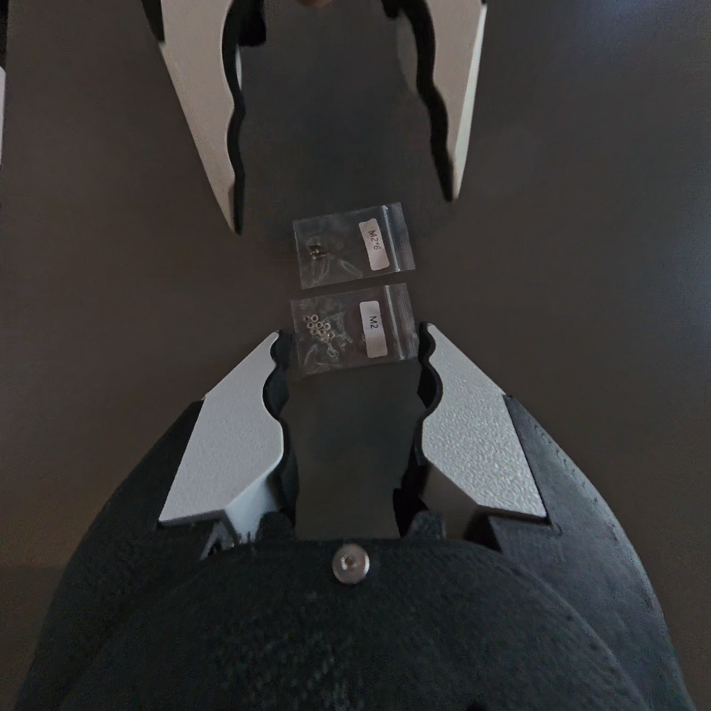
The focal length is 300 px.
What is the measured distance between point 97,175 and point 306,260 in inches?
5.31

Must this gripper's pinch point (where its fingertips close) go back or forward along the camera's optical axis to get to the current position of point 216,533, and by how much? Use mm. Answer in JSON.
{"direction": "back", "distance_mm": 94}

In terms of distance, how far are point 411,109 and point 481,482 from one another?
20.6cm

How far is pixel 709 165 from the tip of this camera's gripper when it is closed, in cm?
22.1

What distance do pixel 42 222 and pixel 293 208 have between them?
143 millimetres

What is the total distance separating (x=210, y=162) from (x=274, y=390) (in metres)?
0.10

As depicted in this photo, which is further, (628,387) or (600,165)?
(600,165)

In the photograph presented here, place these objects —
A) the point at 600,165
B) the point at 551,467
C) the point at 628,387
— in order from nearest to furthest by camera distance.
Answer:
the point at 551,467 < the point at 628,387 < the point at 600,165

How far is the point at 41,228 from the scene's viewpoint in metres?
0.17

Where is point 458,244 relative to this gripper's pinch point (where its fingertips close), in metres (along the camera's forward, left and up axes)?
(0.009, -0.058, 0.047)

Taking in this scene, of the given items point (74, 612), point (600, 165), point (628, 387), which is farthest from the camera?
point (600, 165)

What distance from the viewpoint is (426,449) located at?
0.07 m

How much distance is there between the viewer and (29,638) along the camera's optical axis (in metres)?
0.13

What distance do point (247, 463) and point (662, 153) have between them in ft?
0.86

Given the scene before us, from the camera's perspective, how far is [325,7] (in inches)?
7.48

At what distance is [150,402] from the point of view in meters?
0.15

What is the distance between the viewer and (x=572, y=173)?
0.17 m

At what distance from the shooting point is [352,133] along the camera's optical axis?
174 mm

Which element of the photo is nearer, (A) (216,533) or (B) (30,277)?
(A) (216,533)

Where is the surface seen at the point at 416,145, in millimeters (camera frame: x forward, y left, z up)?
(172, -35, 121)

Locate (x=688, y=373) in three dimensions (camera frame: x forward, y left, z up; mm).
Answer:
(148, -166, -9)

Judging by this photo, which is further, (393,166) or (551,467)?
(393,166)

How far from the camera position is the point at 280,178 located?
171mm

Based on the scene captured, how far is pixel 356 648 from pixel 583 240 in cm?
20.0

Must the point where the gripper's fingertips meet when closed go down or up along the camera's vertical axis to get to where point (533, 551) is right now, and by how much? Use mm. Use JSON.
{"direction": "down", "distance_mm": 49}

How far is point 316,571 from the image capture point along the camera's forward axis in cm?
4.9

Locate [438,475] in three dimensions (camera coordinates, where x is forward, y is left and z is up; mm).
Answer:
(69, -19, -28)
